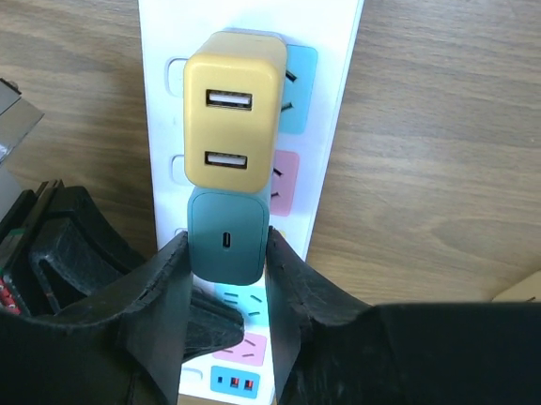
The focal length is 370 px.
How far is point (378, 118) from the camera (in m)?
0.186
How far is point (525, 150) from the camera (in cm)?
18.2
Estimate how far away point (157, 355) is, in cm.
8.7
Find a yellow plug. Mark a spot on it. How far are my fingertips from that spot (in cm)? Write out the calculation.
Where the fingertips would meet: pixel (229, 239), depth ≈ 14.9 cm
Yellow plug: pixel (235, 75), depth ≈ 9.5 cm
Forward = object depth - fingertip depth = 9.5 - 14.9 = -5.4 cm
Right of the fingertips ≈ 0.3 cm
Down from the fingertips ≈ -4.9 cm
Straight-line distance = √(forward² + right² + down²) = √((-5.4)² + 0.3² + (-4.9)²) = 7.3 cm
